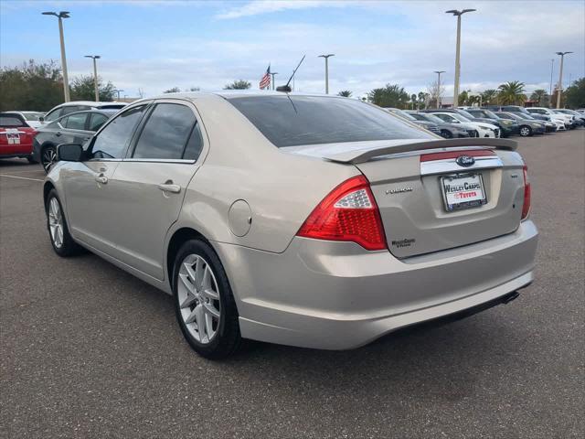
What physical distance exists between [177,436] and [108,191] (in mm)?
2261

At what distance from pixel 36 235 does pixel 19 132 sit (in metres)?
10.00

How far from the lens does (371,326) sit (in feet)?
8.26

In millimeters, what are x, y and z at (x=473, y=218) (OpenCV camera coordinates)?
(963, -7, 2873)

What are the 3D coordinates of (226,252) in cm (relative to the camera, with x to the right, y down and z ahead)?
(-35, 18, 287)

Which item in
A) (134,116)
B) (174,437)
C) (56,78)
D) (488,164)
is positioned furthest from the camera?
(56,78)

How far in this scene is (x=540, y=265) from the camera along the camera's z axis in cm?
511

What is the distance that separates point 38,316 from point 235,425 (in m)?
2.11

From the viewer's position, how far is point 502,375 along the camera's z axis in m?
3.05

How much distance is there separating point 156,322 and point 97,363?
674mm

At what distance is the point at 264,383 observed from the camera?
299cm

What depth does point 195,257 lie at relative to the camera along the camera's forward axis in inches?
127

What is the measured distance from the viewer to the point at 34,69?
50.3 metres

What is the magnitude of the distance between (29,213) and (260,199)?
672 cm

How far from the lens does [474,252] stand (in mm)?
2838

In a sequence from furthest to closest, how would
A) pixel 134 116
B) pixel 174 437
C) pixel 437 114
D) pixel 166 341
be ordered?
1. pixel 437 114
2. pixel 134 116
3. pixel 166 341
4. pixel 174 437

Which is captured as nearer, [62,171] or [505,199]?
[505,199]

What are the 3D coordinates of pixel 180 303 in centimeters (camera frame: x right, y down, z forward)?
(-71, 53, 341)

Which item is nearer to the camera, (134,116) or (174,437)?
(174,437)

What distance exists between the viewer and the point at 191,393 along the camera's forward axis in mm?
2885

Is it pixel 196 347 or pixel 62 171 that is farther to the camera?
pixel 62 171

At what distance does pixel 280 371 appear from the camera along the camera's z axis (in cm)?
312

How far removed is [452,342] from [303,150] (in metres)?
1.64
